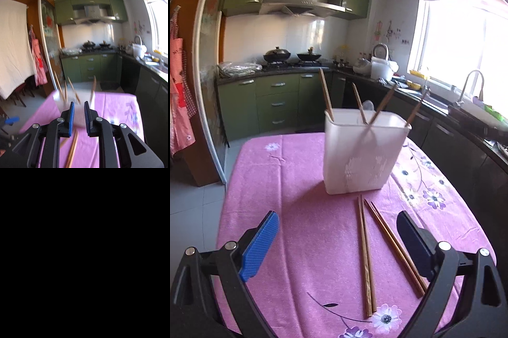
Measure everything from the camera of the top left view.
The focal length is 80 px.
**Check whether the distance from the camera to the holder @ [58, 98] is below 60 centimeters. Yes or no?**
Yes.

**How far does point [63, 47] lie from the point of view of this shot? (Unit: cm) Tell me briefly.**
Point [63, 47] sits 194.6 centimeters from the camera.

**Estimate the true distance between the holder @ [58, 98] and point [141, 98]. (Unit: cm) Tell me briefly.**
As the crow flies, the holder @ [58, 98] to point [141, 98] is 105.2 centimeters.

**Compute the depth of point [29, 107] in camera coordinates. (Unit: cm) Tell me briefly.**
The estimated depth of point [29, 107] from the camera is 141.3 centimeters.

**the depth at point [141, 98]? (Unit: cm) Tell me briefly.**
From the lens, point [141, 98] is about 84.8 centimeters away.

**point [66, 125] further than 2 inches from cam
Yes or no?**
Yes.

